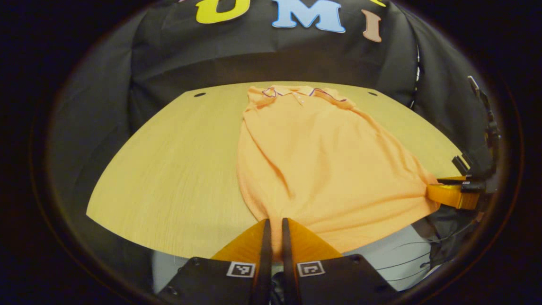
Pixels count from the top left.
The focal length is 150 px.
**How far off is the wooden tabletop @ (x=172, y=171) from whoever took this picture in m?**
0.223 meters

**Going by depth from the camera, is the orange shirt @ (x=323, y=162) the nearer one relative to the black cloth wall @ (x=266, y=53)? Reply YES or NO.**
YES

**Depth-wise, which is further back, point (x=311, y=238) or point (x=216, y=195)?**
point (x=216, y=195)

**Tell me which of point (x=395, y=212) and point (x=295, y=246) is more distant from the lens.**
point (x=395, y=212)

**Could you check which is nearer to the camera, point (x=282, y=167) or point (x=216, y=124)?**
point (x=282, y=167)

